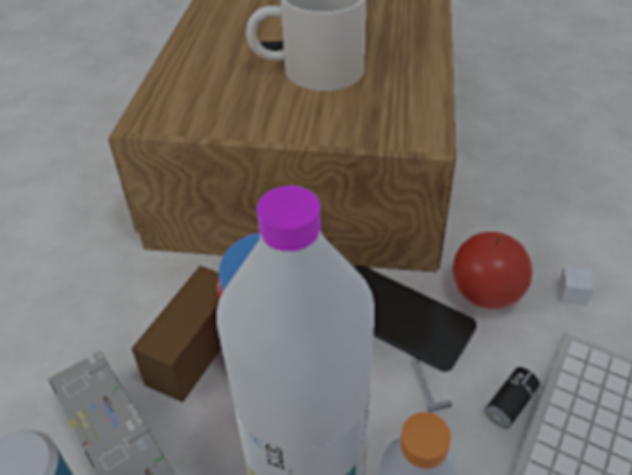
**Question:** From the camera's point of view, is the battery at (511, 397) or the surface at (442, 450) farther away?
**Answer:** The battery at (511, 397), by depth.

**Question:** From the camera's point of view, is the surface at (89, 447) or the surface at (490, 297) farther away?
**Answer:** The surface at (490, 297), by depth.

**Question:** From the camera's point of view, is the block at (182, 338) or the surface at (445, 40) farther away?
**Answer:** The surface at (445, 40), by depth.

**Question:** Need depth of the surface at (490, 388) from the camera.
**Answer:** That's 60.1 cm.

